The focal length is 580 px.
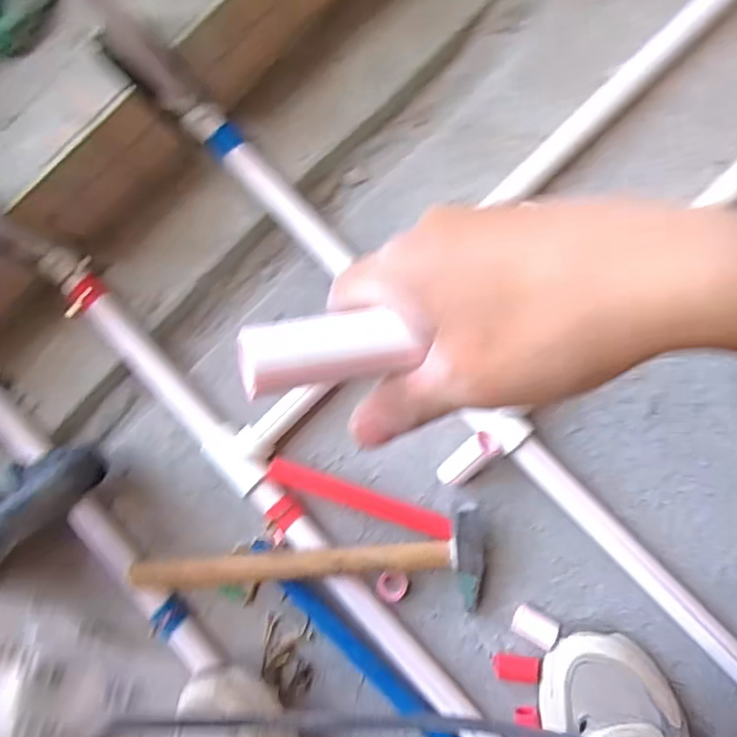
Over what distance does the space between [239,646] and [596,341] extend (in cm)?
48.8

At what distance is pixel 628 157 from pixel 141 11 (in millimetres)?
441

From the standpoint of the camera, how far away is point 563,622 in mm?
515

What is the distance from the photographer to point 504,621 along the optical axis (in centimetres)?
52.3

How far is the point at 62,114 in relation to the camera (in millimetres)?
486

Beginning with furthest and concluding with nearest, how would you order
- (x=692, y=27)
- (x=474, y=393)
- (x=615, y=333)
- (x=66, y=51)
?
1. (x=692, y=27)
2. (x=66, y=51)
3. (x=474, y=393)
4. (x=615, y=333)

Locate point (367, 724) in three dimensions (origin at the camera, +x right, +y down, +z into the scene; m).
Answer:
(-0.001, 0.324, 0.523)

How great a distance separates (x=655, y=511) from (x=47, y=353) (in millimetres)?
600

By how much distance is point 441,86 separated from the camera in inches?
23.49

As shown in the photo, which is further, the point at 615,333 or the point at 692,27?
the point at 692,27

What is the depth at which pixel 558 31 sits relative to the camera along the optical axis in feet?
1.92

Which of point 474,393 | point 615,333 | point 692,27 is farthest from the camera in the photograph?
point 692,27

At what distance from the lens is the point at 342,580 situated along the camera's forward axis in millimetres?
521

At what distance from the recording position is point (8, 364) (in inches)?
23.05

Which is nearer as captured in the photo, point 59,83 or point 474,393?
point 474,393

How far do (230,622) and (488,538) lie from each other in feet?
0.83

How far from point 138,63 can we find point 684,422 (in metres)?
0.58

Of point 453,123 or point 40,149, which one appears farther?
point 453,123

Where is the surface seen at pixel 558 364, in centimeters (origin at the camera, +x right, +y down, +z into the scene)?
(5.9, -0.1, 18.1)

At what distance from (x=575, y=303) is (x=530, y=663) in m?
0.44

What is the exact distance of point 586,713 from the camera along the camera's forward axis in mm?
456

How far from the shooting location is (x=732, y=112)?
53.8 centimetres

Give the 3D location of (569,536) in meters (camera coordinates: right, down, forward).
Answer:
(0.182, 0.152, 0.522)
